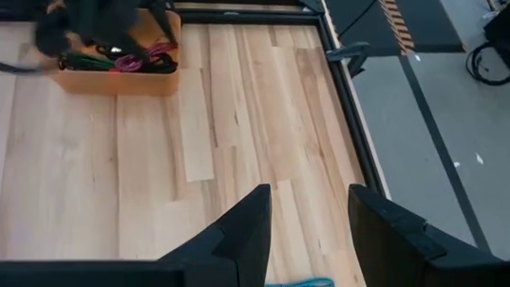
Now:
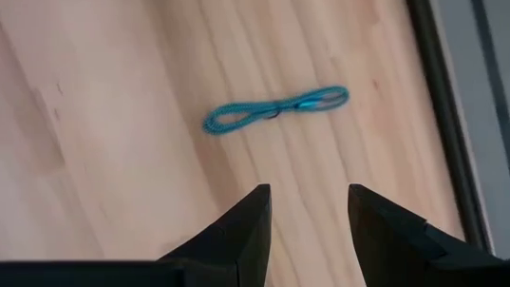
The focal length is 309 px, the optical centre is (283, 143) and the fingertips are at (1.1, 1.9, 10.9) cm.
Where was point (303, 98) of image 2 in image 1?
[300, 284]
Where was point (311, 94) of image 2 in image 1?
[307, 282]
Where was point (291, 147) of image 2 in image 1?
out of view
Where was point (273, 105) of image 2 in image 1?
out of view
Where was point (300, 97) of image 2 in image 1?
[298, 283]
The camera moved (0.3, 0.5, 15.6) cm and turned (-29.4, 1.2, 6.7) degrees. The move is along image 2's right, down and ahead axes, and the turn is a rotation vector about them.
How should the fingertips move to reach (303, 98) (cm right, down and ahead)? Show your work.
In image 1: (300, 284)
Lens distortion: small, but the point shifts too little to triangulate reliably
Estimated depth ≈ 32.2 cm
Right of the camera = (x - centre x) × depth / focal length = (303 - 283) × 32.2 / 309 = 2.1 cm
Down from the camera = (y - centre y) × depth / focal length = (98 - 143) × 32.2 / 309 = -4.7 cm
Offset = (right, down, depth) - fingertips = (2.1, -4.7, 32.2) - (1.1, 1.9, 10.9) = (1.0, -6.6, 21.3) cm
Would closing now pinch that exact spot? no
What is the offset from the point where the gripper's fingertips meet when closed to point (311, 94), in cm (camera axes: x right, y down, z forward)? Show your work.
In image 1: (307, 282)
Lens distortion: small, but the point shifts too little to triangulate reliably
Estimated depth ≈ 32.5 cm
Right of the camera = (x - centre x) × depth / focal length = (311 - 283) × 32.5 / 309 = 2.9 cm
Down from the camera = (y - centre y) × depth / focal length = (94 - 143) × 32.5 / 309 = -5.2 cm
Offset = (right, down, depth) - fingertips = (2.9, -5.2, 32.5) - (1.1, 1.9, 10.9) = (1.8, -7.1, 21.6) cm
Would closing now pinch that exact spot? no
